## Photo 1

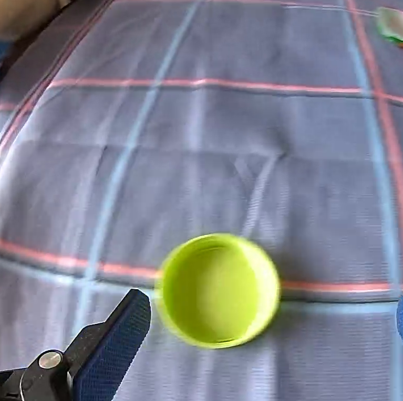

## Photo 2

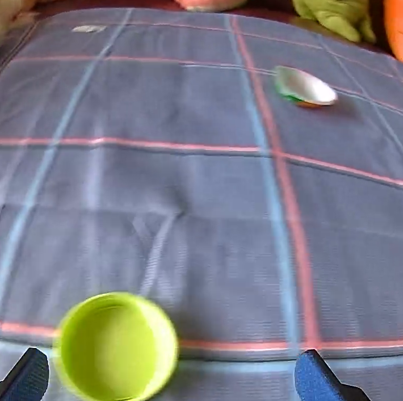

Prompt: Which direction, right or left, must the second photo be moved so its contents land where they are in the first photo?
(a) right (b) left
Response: (a) right

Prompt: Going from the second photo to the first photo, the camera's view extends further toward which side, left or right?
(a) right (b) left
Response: (b) left

